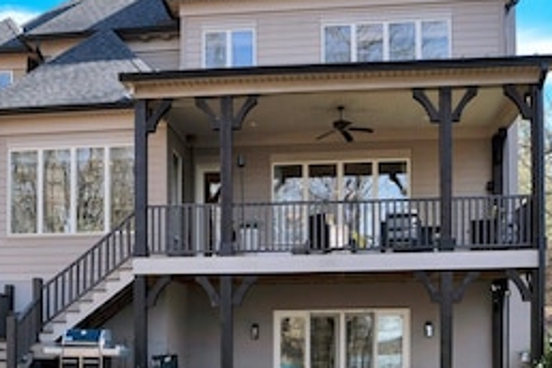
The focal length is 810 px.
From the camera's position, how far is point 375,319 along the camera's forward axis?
1629 centimetres

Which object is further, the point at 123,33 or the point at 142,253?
the point at 123,33

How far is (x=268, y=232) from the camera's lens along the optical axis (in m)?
15.0

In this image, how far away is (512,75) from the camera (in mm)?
13327

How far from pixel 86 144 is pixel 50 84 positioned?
1518 mm

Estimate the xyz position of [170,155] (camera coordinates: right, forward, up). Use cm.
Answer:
(-209, 1569, 57)

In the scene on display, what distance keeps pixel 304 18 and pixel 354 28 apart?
1.00m

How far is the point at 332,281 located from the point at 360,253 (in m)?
2.74

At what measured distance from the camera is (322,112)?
50.7ft

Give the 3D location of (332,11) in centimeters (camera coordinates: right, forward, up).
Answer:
(108, 1652, 343)

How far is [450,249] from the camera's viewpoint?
13275 millimetres

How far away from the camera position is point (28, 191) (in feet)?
52.0

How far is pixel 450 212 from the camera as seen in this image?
1329 cm

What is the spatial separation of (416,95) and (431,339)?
5509 mm

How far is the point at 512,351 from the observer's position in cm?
1587

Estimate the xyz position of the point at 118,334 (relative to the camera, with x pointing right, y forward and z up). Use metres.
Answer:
(-3.06, 15.36, -2.92)

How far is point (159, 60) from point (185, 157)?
2.54m

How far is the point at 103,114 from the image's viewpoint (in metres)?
15.5

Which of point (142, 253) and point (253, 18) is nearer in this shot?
point (142, 253)

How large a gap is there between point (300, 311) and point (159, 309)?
2.93 m
